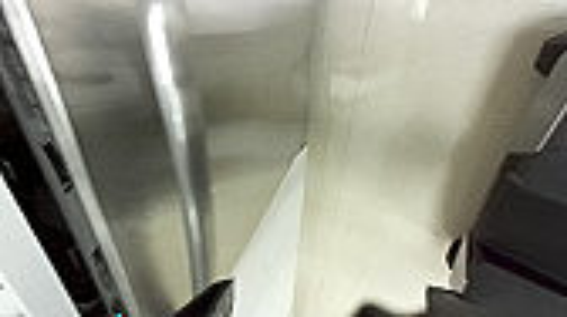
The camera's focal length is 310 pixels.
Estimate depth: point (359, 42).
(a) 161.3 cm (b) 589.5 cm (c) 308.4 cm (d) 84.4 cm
(d) 84.4 cm

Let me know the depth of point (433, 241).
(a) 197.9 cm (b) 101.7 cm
(b) 101.7 cm

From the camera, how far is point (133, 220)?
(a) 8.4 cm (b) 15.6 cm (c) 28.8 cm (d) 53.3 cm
(c) 28.8 cm

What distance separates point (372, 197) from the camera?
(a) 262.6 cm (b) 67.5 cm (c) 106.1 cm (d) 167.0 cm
(c) 106.1 cm

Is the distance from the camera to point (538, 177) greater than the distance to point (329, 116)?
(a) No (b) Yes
(a) No

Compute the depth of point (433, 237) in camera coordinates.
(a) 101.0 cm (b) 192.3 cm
(a) 101.0 cm

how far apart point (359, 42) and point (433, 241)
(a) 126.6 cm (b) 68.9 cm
(b) 68.9 cm

